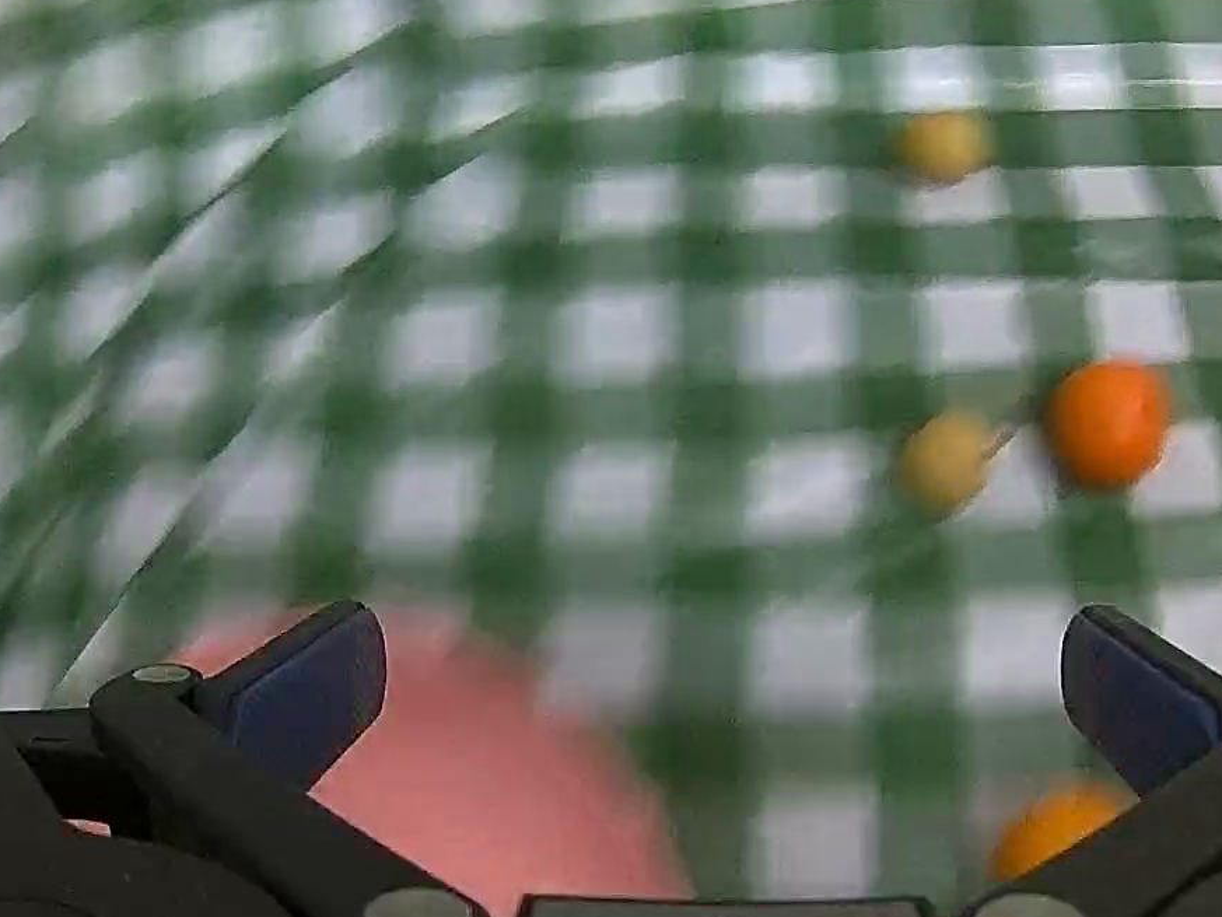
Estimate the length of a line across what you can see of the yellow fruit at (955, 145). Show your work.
Actual span ~ 3.7 cm
Edges: (894, 154), (989, 141)
Span in pixels = sqrt((989 - 894)**2 + (154 - 141)**2) = 96 px
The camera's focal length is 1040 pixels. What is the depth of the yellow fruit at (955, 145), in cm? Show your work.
Distance from the camera = focal length * actual span / span in pixels = 1040 * 3.7 / 96 = 40.1 cm
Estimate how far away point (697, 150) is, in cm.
39.6
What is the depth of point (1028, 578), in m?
0.303
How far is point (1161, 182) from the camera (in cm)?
38.2
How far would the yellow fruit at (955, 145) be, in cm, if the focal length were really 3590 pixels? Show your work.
Distance from the camera = focal length * actual span / span in pixels = 3590 * 3.7 / 96 = 138.4 cm
